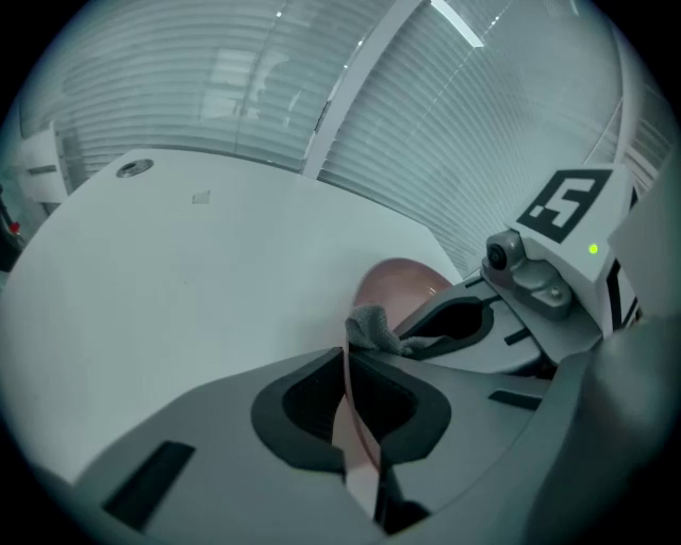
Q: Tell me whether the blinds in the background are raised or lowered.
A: The blinds are lowered.
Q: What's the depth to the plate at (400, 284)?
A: The plate at (400, 284) sits about 19.6cm away.
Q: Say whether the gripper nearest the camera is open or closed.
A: Closed on a pink dish
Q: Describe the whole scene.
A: Two grey robot grippers with black pads work at a white table, near a pink dish and a piece of grey, textured, cloth-like material. Behind the table are large panels with horizontal blinds, and a light is reflected near the top.
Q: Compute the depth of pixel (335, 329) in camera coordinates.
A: Its depth is about 13.6cm.
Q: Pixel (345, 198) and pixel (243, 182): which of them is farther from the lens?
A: Pixel (345, 198) lies farther out.
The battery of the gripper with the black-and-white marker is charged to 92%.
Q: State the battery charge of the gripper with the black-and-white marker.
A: Its battery is charged to 92%.
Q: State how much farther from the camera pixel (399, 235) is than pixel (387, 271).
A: 13.0cm farther.
